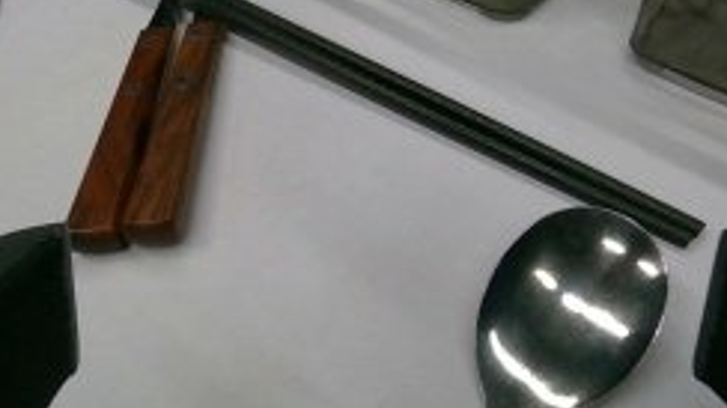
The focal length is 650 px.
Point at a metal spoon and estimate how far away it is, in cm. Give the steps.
Location: (576, 293)
Edges: (478, 323), (649, 346)
Size in pixels = √((649 − 478)² + (346 − 323)²) = 173 px
Real size ≈ 3.5 cm
Distance from the camera = focal length × real size ÷ size in pixels = 650 × 3.5 ÷ 173 = 13.2 cm
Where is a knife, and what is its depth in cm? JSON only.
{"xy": [153, 224], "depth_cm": 17.1}
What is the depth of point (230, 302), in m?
0.17
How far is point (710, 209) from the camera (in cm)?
16.7
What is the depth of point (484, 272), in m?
0.16
